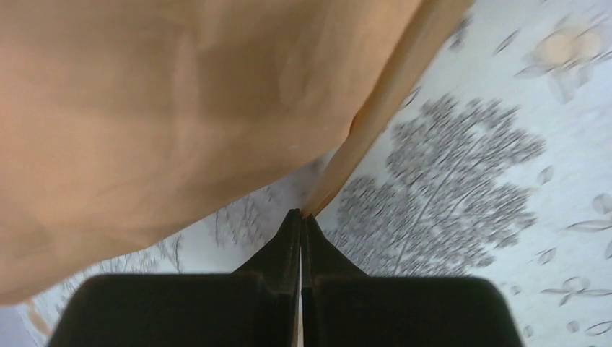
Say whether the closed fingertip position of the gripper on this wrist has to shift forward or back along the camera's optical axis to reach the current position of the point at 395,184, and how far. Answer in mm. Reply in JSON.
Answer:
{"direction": "back", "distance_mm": 23}

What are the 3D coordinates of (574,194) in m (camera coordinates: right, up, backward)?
(0.089, -0.006, -0.103)

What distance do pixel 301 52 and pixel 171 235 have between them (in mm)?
143

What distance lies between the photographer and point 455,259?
0.420 feet

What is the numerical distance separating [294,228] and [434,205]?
5.6cm

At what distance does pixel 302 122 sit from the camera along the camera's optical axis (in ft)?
0.433

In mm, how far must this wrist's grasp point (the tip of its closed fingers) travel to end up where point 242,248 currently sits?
49

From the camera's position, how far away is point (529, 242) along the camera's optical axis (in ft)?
0.374

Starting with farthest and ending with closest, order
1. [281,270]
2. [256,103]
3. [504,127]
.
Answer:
[256,103], [504,127], [281,270]

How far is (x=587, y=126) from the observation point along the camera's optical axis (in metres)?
0.094

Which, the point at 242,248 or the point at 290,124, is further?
the point at 242,248

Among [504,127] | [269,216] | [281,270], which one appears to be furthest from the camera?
[269,216]

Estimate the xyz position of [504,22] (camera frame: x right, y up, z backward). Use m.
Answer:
(0.059, 0.046, -0.093)

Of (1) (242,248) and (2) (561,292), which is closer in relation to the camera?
(2) (561,292)

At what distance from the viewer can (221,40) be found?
0.124m

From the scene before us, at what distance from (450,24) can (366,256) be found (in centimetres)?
9.9

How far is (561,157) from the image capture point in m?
0.100

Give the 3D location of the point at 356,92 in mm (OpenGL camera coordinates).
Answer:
(19, 33, -120)

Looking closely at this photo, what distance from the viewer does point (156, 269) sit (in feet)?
0.719

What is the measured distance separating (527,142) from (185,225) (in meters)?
0.172

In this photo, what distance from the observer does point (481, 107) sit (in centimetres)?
10.4

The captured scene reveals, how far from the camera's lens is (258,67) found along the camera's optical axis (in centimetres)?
12.6

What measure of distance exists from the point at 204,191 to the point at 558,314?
0.539ft

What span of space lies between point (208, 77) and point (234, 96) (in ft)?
0.044

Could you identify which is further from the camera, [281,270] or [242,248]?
[242,248]

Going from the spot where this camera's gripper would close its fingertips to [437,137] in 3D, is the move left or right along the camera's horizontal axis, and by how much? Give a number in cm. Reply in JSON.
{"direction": "right", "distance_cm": 5.0}

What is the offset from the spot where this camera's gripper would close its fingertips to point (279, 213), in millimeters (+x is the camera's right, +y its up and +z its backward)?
(-12, 0, -6)
